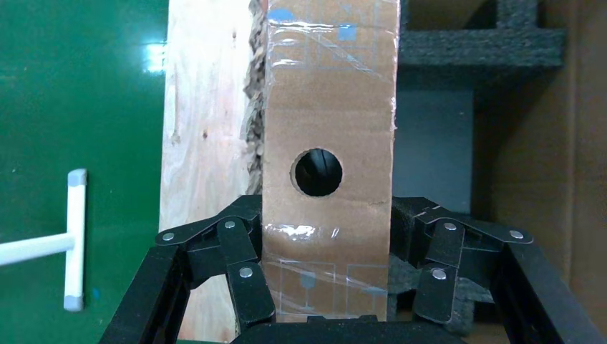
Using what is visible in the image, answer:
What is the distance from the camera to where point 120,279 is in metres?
0.47

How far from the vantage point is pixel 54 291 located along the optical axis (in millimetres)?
488

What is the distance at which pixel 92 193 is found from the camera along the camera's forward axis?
468mm

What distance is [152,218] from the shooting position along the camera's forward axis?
0.46 metres

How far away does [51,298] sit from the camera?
0.49 metres

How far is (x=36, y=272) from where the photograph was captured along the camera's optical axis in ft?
1.60

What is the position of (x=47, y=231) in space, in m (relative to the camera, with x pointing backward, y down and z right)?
(-0.482, 0.088, -0.401)

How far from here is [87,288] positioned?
479 mm

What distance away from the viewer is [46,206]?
0.48m

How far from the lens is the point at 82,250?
47.2 centimetres
